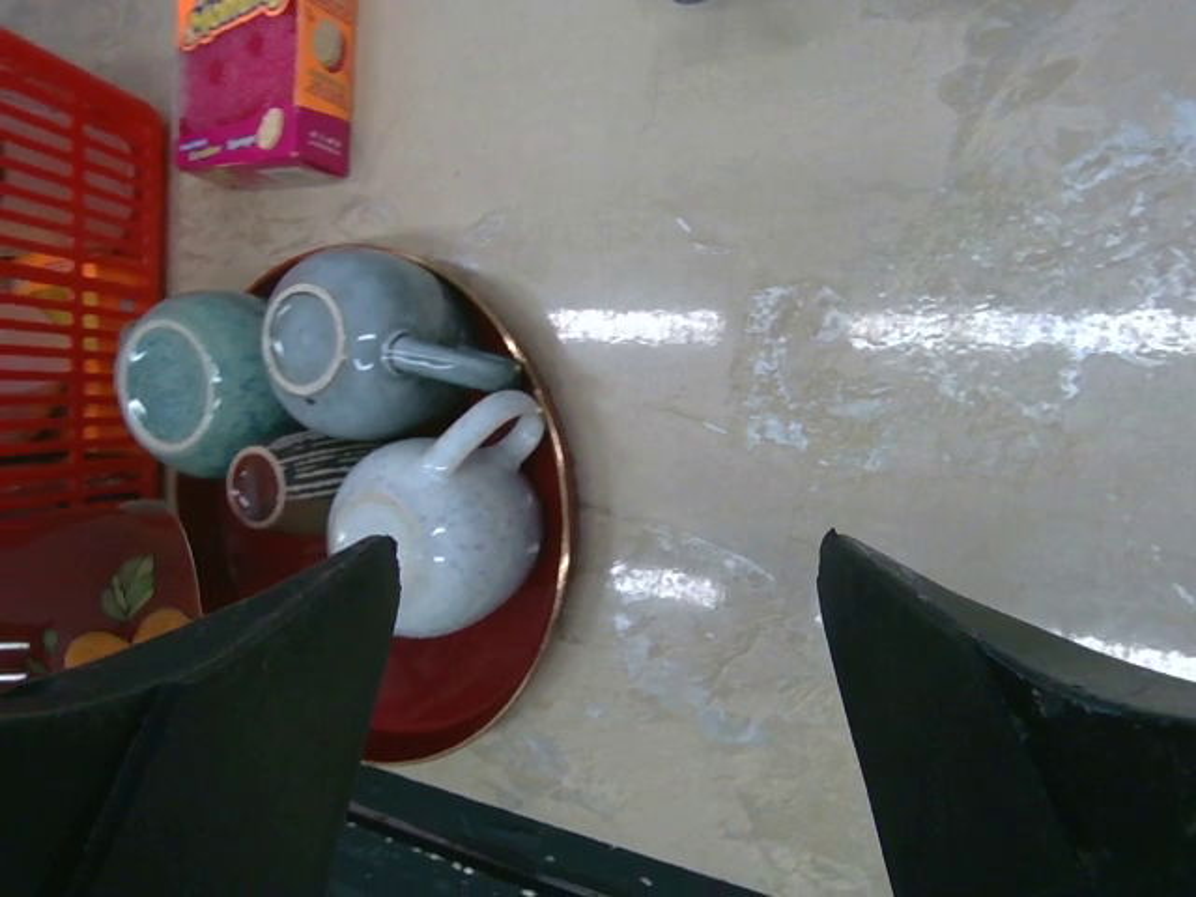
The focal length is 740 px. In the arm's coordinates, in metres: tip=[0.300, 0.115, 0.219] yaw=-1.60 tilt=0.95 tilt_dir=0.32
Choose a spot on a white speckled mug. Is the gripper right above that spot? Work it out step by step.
White speckled mug: pixel (451, 496)
Where the gripper would land: (810, 495)
Gap right in the picture ≈ -0.142 m
Gap up in the picture ≈ 0.001 m
Picture right, in the arm's axes = (cos(yaw), sin(yaw)) = (cos(-1.60), sin(-1.60)) = (-0.029, -1.000)
Picture up, in the arm's axes = (-sin(yaw), cos(yaw)) = (1.000, -0.029)
Move = gap right × picture right + gap up × picture up = -0.142 × (-0.029, -1.000) + 0.001 × (1.000, -0.029) = (0.005, 0.142) m
New position = tip + move = (0.300, 0.115) + (0.005, 0.142) = (0.305, 0.257) m
Distance to move = √(0.005² + 0.142²) = 0.142 m
Lined up (within 0.02 m)? 0.142 ≥ 0.02, so no
